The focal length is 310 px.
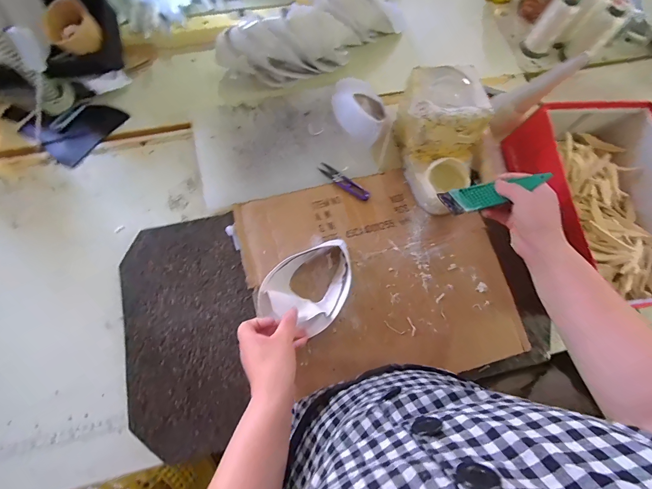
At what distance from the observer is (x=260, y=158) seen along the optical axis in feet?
1.802

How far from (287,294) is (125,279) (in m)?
0.252

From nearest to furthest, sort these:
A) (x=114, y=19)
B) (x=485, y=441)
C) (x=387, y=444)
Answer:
(x=485, y=441), (x=387, y=444), (x=114, y=19)

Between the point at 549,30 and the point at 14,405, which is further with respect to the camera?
the point at 549,30

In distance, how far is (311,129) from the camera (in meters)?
0.558

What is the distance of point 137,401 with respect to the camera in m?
0.434

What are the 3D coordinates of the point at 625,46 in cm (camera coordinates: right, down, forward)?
(68.3, -45.2, 71.3)

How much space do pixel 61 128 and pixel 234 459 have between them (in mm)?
641

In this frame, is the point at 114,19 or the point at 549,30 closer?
the point at 114,19

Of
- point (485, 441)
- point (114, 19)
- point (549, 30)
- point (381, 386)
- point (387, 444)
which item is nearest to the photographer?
point (485, 441)

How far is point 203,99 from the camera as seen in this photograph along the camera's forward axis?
675mm

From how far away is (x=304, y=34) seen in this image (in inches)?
21.68

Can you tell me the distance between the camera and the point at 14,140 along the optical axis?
0.590 meters

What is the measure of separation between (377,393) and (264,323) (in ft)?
0.566

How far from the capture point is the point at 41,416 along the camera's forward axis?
1.488 feet

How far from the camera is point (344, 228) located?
50.5 cm

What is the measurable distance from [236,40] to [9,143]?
472 millimetres

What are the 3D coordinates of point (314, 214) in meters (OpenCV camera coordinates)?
(-0.020, -0.049, 0.518)

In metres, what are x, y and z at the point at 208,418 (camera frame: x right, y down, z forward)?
(-0.164, 0.242, 0.437)

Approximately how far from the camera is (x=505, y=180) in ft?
1.435

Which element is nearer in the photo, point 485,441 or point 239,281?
point 485,441

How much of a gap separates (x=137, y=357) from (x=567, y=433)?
1.636 ft

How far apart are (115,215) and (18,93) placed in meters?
0.321
